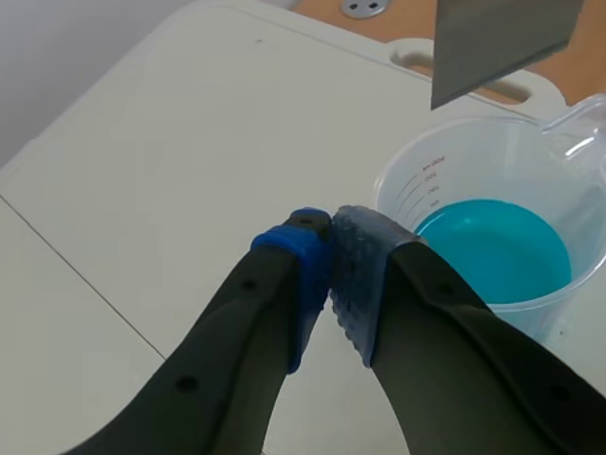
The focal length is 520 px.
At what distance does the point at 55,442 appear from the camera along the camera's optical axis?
0.947 feet

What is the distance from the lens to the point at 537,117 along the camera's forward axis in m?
0.324

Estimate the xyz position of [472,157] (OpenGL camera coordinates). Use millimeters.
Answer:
(80, 33, -249)

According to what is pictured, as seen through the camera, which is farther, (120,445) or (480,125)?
(480,125)

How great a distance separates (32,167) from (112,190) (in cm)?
8.8

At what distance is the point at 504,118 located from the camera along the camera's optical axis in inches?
9.10

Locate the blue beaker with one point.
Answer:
[500, 246]

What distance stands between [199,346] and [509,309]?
0.486 ft

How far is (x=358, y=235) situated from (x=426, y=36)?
67.0 cm

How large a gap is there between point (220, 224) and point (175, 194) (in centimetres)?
4.7

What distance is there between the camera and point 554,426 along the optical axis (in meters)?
0.055

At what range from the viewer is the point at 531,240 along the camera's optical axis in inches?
10.29

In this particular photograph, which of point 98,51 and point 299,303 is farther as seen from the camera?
point 98,51

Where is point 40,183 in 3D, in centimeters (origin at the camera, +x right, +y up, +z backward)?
(-20.6, 3.4, -40.0)

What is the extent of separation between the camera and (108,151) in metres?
0.400

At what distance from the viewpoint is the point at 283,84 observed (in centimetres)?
39.2

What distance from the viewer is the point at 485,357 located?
65 millimetres

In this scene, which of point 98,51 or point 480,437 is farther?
point 98,51
